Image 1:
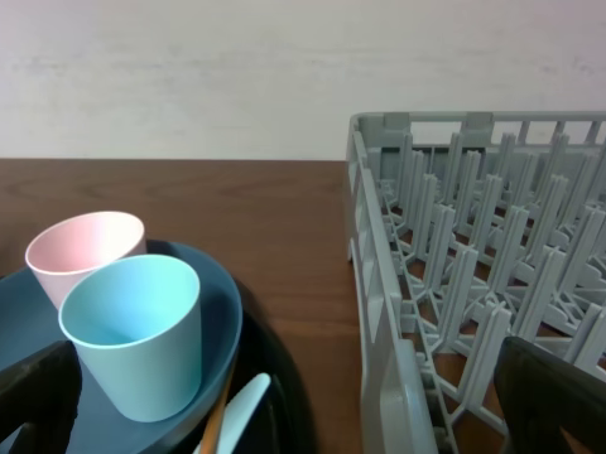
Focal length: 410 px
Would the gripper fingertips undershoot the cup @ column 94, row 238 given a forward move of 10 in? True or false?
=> false
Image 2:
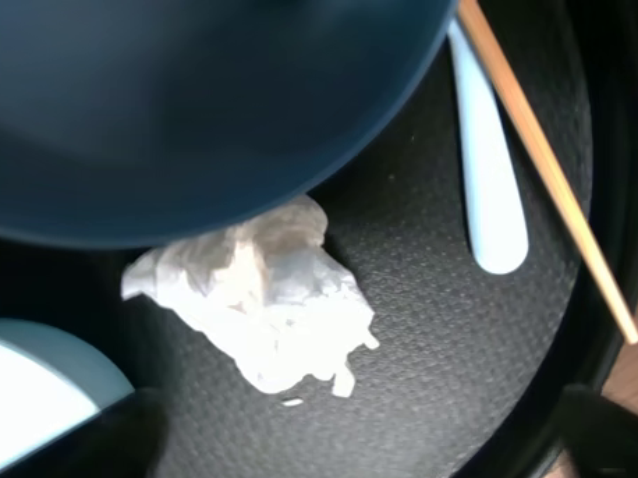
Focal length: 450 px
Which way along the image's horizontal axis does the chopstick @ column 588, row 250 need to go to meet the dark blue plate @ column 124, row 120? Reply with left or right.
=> left
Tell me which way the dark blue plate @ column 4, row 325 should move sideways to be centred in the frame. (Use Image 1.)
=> right
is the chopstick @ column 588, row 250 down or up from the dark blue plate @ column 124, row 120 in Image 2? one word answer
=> down
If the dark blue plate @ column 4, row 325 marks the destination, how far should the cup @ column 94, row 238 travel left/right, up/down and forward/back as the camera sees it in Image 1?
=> left: 2.4 in, down: 2.4 in and back: 0.3 in
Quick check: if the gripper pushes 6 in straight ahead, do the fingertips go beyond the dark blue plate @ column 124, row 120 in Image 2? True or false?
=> true
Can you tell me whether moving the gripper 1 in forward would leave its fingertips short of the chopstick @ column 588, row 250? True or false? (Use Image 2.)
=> true
